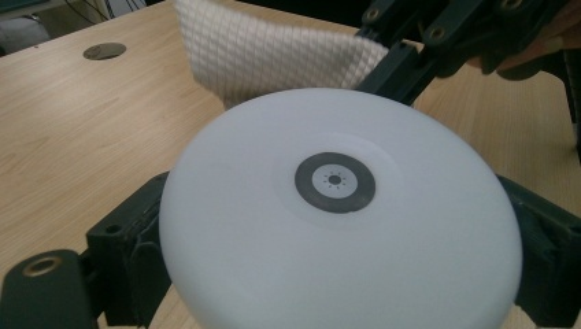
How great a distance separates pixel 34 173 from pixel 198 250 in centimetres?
25.2

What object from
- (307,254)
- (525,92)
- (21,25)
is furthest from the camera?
(21,25)

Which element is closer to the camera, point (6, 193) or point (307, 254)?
point (307, 254)

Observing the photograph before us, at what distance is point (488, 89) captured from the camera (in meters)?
0.33

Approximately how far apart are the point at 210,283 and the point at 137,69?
0.36m

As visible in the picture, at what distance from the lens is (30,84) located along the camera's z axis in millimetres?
314

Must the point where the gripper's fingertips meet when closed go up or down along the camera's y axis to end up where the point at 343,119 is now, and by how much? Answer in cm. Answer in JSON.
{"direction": "up", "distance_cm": 2.0}

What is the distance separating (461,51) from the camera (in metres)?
0.11

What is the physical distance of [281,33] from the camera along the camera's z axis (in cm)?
10.8

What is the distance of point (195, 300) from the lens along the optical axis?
1.98 inches

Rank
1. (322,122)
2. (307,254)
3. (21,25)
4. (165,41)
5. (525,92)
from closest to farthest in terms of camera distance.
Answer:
(307,254) → (322,122) → (525,92) → (165,41) → (21,25)

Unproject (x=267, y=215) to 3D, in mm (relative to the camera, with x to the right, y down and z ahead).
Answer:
(-4, 10, 58)

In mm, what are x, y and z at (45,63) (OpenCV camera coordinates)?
(-287, -118, 346)

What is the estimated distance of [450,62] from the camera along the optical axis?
11.0 cm

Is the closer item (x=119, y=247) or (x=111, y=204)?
(x=119, y=247)

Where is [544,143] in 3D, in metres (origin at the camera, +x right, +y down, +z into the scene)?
(0.232, -0.020, 0.270)

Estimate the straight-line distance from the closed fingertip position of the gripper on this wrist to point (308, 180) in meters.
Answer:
0.05

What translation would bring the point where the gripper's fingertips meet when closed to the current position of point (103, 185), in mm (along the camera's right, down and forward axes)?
(-150, 8, 108)

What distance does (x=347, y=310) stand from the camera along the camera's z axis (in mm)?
46

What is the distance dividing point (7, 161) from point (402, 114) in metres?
0.30

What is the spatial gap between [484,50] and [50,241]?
0.837ft

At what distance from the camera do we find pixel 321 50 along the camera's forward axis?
0.11m

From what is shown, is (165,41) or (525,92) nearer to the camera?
(525,92)

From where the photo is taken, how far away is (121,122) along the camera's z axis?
27.4 cm

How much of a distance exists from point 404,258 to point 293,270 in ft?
0.07

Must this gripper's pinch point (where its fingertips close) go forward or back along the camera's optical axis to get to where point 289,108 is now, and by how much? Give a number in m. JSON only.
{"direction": "back", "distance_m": 0.030}

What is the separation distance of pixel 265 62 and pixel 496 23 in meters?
0.08
